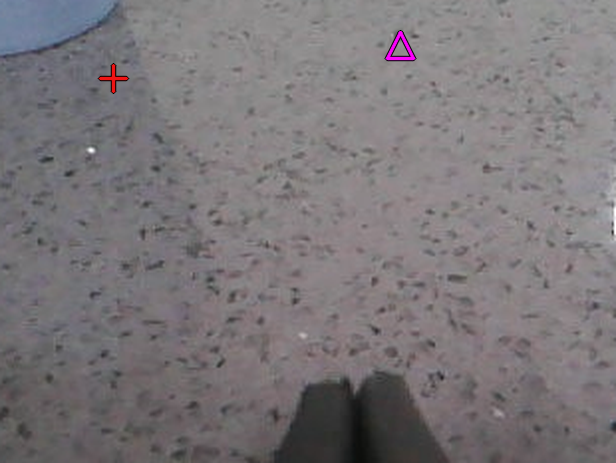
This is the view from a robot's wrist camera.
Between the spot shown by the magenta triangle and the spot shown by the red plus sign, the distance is 75 mm.
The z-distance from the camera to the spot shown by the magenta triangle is 257 mm.
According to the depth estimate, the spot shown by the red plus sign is 251 mm from the camera.
